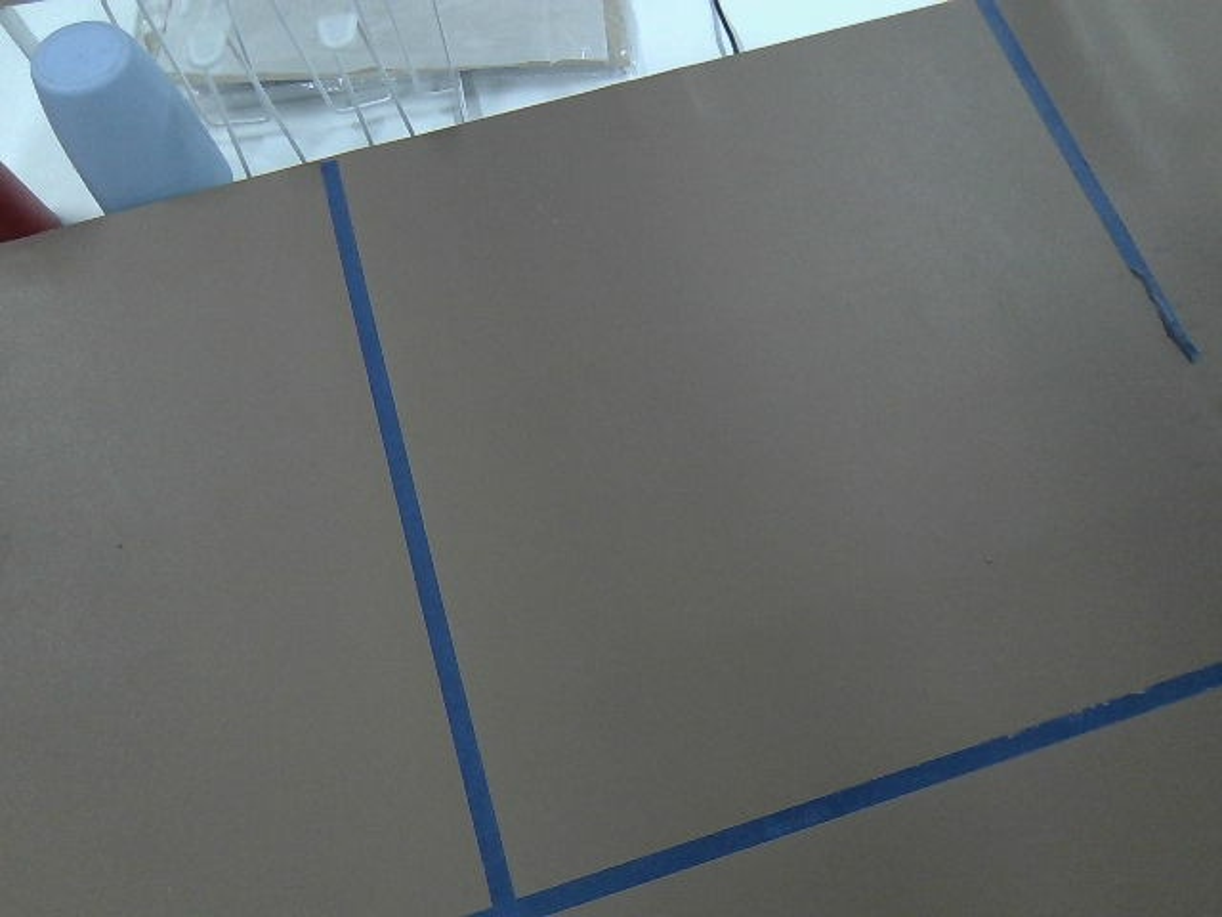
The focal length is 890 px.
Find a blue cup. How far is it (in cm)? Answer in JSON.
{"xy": [134, 138], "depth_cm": 47.7}
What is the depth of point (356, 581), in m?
0.424
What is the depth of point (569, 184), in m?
0.495
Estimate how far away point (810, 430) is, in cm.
44.7
